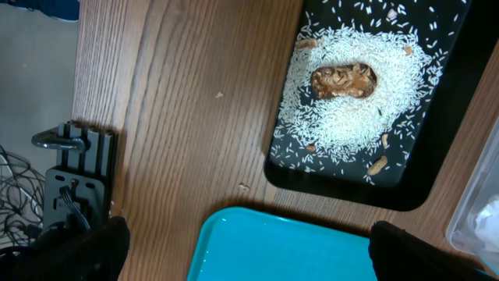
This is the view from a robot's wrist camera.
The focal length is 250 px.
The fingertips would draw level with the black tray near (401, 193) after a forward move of 17.7 cm.
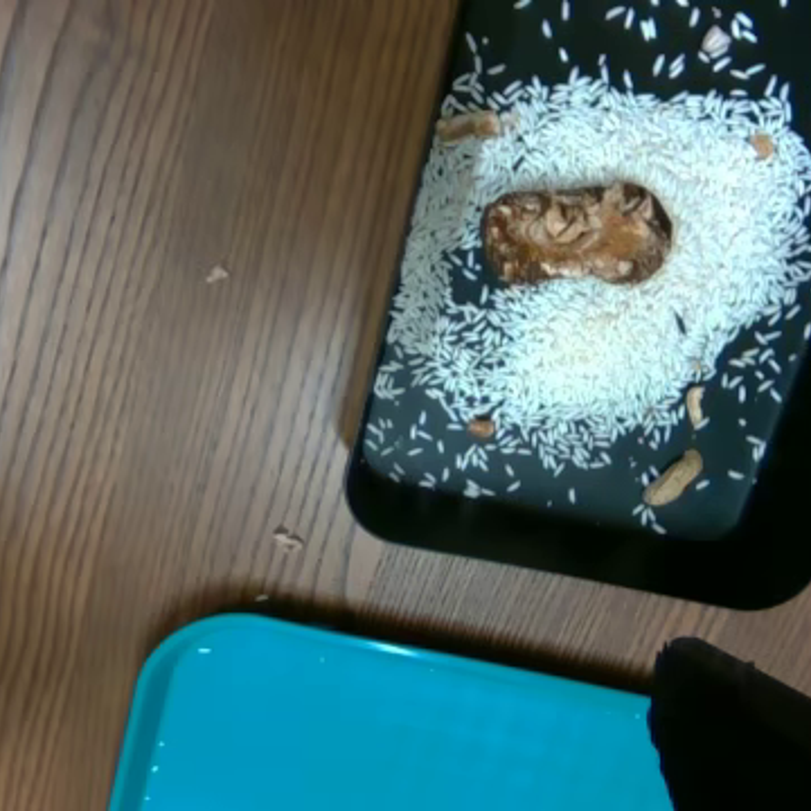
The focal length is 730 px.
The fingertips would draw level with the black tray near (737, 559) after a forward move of 17.7 cm.
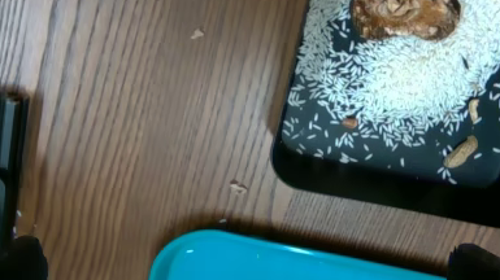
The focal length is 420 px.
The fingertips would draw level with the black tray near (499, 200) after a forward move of 17.5 cm.
